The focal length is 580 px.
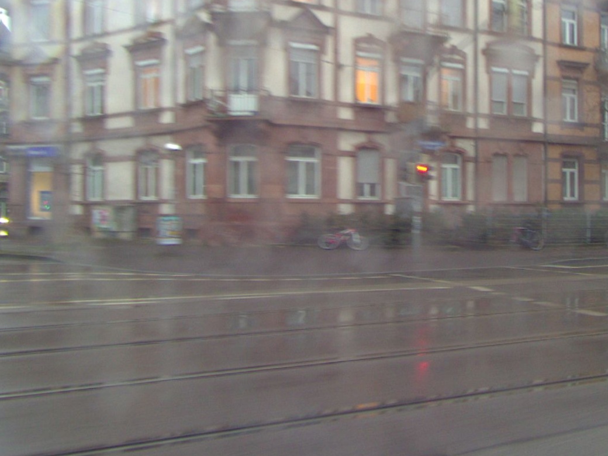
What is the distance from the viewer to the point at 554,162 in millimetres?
26870

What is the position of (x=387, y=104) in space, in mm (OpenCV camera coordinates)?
(3478, -4893, 23527)

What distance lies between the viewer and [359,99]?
23.3 meters

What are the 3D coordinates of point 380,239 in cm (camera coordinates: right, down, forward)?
(277, 41, 2071)

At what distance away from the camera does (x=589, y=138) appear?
27.4 m

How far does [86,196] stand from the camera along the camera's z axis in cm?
2713

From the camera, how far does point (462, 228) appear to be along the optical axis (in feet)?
73.1

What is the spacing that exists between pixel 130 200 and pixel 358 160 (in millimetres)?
9992

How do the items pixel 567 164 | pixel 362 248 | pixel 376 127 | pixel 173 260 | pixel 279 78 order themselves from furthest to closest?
pixel 567 164
pixel 376 127
pixel 279 78
pixel 362 248
pixel 173 260

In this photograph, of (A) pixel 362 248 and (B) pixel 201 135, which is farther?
(B) pixel 201 135

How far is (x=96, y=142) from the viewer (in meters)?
26.5

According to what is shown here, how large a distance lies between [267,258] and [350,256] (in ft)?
8.39

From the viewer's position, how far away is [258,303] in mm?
9326

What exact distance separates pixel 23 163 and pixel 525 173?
23.8 m

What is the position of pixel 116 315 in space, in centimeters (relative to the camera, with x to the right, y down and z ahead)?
(-809, 364, 2545)

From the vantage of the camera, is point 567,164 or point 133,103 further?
point 567,164

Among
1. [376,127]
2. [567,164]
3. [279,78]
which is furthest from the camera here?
[567,164]

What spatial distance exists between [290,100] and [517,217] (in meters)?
9.52

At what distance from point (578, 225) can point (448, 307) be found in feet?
21.3

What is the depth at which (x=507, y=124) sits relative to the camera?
2567cm

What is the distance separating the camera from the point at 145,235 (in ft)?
82.1

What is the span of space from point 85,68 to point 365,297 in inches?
858
